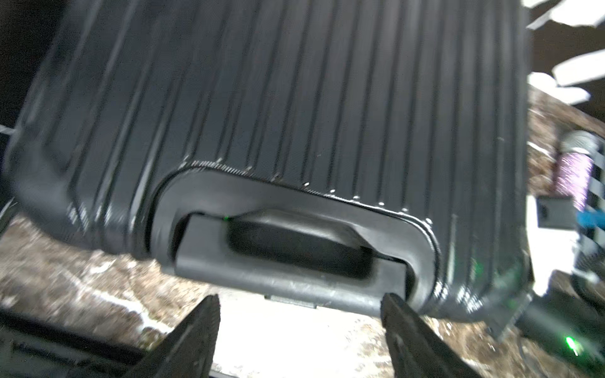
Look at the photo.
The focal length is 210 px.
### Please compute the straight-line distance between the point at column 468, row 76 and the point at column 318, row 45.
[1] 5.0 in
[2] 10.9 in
[1]

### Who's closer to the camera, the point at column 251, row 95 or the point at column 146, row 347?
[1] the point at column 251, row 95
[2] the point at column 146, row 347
[1]

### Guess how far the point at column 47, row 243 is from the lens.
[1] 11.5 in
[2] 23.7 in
[1]

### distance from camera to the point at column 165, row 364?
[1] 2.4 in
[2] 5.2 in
[1]

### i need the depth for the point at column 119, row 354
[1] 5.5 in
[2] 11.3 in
[2]

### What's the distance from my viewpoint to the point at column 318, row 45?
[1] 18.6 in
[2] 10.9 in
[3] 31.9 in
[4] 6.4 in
[4]

